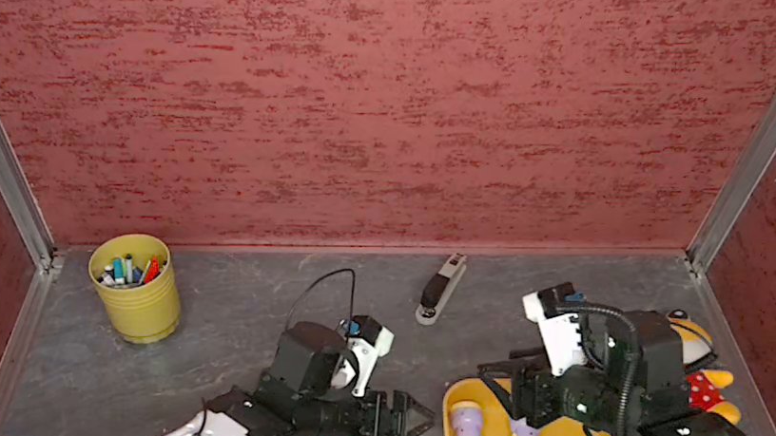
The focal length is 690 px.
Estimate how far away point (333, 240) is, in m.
1.26
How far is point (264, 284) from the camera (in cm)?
119.0
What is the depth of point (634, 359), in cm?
60.7
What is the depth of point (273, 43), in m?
0.95
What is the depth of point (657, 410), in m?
0.63
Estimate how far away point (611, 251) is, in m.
1.26
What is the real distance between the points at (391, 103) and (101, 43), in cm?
41.9
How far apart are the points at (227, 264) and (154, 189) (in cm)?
17.6
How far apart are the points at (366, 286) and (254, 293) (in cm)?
19.3
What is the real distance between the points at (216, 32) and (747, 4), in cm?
71.5
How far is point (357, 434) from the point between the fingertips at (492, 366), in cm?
18.4
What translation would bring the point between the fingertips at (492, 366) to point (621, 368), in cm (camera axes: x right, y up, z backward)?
7.4, 1.3, 19.7
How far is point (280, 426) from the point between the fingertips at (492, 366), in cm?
29.3
